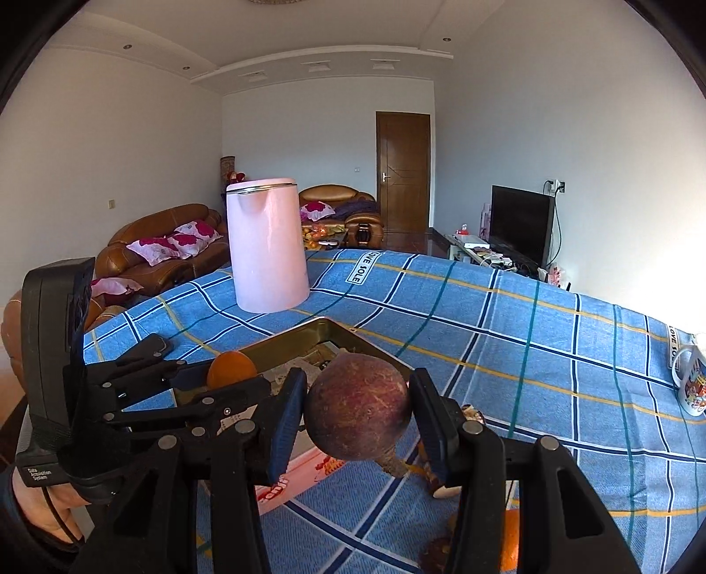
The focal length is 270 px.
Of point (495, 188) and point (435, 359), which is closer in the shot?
point (435, 359)

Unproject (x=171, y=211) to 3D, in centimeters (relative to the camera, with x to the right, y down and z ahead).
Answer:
(-212.1, -106.1, 245.2)

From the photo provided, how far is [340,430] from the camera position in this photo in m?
0.09

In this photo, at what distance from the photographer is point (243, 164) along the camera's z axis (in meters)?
3.80

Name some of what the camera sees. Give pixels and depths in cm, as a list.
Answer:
- purple-brown fruit (358,409): 9.1 cm

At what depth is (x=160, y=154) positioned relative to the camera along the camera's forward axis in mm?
2402

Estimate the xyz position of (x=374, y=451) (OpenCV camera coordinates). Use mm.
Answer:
(7, 56, 92)

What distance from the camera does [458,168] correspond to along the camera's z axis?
2968 millimetres

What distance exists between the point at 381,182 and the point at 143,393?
4.47 m

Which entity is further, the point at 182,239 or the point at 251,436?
the point at 182,239

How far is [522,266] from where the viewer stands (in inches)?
58.98

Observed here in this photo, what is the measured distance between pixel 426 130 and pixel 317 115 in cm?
176.4

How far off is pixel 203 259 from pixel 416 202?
3432 mm

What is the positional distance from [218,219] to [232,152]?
1.51m

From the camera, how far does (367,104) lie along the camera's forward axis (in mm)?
3447

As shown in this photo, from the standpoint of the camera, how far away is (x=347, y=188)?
12.280 feet

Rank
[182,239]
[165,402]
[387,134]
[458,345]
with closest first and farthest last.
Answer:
[165,402] → [458,345] → [182,239] → [387,134]

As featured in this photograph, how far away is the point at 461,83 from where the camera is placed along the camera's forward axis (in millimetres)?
2288
